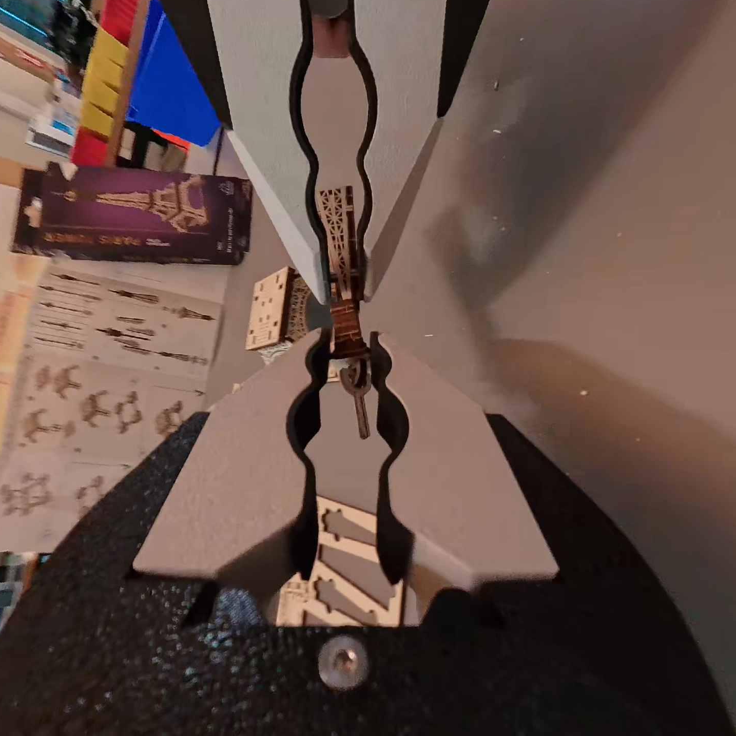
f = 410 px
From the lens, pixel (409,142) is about 12.9 cm away.
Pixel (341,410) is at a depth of 24.5 cm.
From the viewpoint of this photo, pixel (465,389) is 18.2 cm away.
